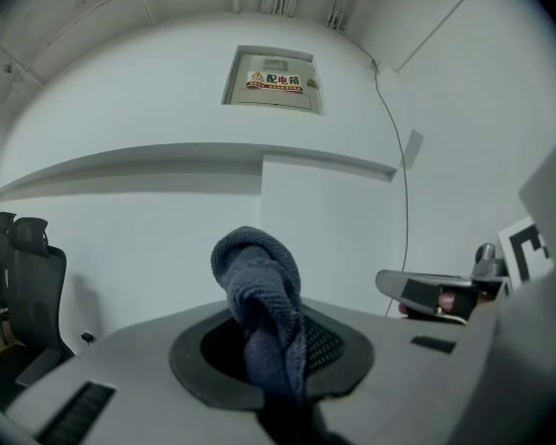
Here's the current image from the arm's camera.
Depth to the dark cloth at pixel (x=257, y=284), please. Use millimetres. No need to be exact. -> 67 millimeters
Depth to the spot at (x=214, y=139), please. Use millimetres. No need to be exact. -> 505 millimeters
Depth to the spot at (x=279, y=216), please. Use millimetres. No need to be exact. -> 577 millimeters
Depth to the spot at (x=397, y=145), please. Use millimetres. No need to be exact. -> 657 millimeters
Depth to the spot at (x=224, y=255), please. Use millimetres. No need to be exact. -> 88 millimeters
